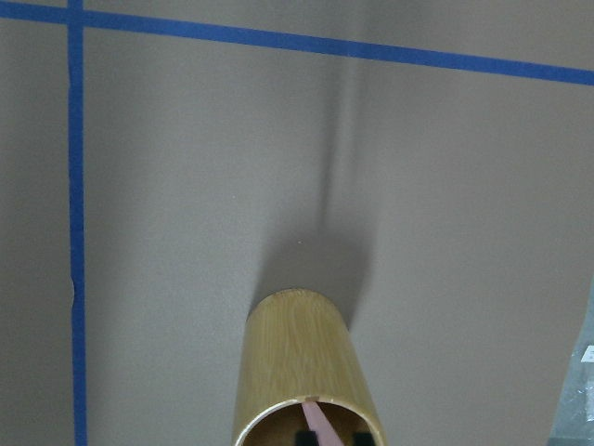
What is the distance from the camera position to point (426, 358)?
1.156 ft

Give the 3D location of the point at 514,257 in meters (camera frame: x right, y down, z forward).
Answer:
(0.170, 0.028, 0.336)

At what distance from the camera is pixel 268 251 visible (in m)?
0.324

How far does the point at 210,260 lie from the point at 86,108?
0.136 metres

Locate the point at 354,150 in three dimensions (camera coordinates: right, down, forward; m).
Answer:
(0.040, -0.052, 0.310)

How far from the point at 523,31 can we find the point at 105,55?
286 mm

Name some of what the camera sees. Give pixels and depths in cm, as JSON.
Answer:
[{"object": "wooden cup", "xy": [295, 358], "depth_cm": 23.8}]

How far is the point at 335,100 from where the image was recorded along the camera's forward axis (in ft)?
0.988

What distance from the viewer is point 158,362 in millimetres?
340

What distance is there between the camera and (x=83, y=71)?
0.943 feet

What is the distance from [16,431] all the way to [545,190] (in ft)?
1.510

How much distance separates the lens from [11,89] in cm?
28.7

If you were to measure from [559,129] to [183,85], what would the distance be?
27.2 centimetres

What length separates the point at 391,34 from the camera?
0.293 meters

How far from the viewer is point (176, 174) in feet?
1.006

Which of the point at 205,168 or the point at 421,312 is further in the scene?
the point at 421,312

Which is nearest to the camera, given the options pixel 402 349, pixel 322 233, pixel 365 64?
pixel 365 64

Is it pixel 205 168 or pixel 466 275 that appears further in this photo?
pixel 466 275
